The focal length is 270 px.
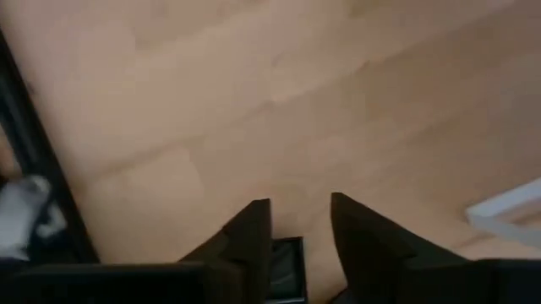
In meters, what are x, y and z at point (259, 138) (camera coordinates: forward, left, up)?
(0.263, 0.012, 0.015)

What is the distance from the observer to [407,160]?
262 millimetres

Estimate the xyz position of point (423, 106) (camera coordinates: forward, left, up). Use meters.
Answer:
(0.260, -0.145, 0.046)

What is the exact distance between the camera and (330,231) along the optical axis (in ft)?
0.860

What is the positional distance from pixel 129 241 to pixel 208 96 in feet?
0.536

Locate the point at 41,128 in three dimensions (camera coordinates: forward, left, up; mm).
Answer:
(265, 226, 25)

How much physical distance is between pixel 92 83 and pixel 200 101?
11.1 centimetres

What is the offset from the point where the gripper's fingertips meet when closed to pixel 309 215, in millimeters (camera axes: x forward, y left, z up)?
(153, -25, -40)

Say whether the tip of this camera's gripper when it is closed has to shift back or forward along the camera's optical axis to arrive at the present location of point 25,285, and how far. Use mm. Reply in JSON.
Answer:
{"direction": "back", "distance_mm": 73}

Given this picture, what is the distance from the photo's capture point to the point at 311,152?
262mm

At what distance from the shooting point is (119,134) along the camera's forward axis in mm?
268

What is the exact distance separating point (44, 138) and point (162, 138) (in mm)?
115

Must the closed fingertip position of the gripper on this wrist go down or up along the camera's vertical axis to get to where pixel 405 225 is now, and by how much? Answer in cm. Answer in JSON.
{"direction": "down", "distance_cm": 4.9}

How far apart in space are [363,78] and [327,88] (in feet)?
0.116

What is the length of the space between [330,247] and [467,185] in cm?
14.5

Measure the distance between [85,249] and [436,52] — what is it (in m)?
0.368

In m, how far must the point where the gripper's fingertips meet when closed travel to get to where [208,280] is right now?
0.074

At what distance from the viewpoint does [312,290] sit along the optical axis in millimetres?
263

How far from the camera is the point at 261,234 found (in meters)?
0.078

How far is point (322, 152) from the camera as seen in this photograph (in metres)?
0.262

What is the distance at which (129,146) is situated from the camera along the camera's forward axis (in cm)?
26.8

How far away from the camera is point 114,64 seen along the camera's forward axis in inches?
10.49
